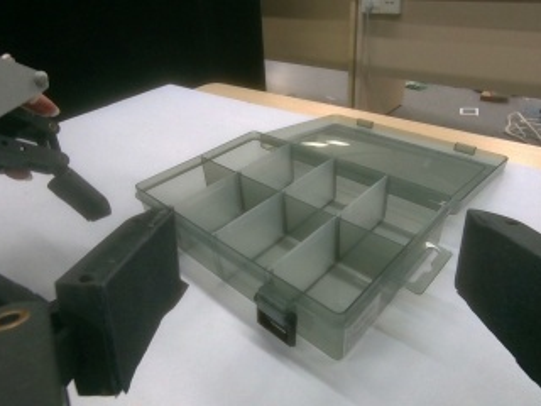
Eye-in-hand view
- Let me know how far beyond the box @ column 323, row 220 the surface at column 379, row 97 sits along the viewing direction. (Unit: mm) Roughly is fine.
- roughly 1690 mm
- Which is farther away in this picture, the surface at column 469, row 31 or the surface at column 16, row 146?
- the surface at column 469, row 31
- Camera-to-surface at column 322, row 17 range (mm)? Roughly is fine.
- roughly 1696 mm
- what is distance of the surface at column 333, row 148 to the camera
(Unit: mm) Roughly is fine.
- roughly 394 mm
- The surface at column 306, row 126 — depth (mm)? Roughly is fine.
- roughly 456 mm
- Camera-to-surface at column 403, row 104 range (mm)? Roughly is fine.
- roughly 2208 mm
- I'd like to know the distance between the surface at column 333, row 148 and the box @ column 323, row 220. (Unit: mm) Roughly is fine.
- roughly 170 mm
